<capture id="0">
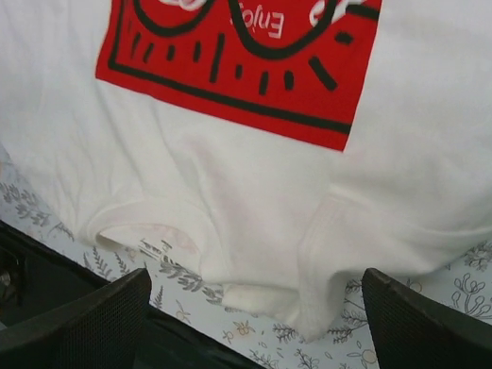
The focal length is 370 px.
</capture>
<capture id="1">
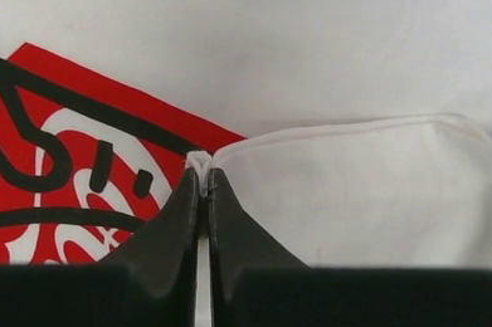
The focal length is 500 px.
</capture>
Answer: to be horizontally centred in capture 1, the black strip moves right.
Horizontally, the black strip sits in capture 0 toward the right.
